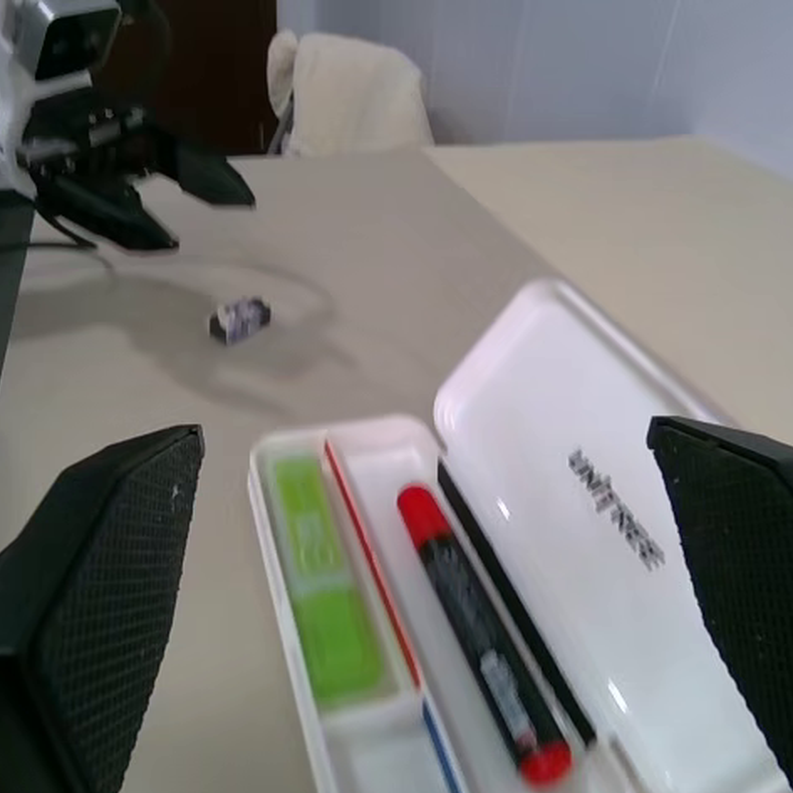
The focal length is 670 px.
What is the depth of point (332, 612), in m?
0.249
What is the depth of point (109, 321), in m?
0.420
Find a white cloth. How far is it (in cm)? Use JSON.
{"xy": [352, 93], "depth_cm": 112.8}
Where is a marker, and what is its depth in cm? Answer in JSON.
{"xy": [475, 644], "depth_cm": 24.0}
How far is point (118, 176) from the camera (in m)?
0.324
